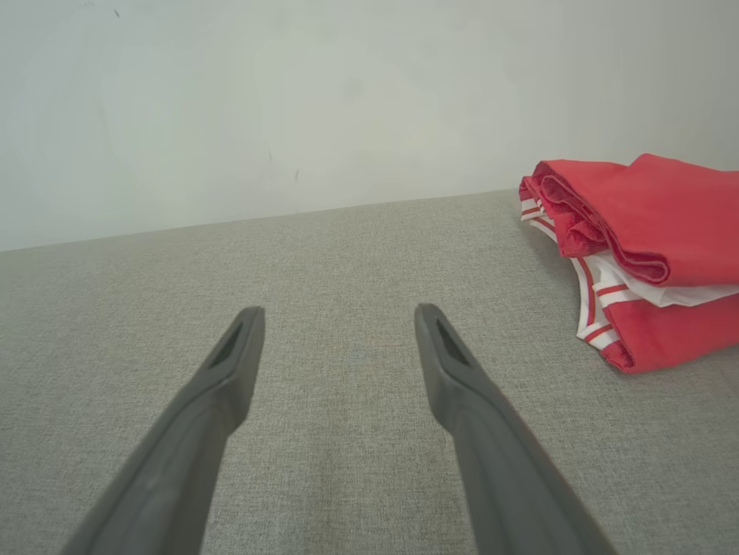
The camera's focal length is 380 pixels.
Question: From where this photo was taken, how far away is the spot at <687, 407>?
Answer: 0.183 meters.

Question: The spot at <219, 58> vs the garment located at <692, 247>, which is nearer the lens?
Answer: The garment located at <692, 247>.

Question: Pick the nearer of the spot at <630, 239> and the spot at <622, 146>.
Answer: The spot at <630, 239>.

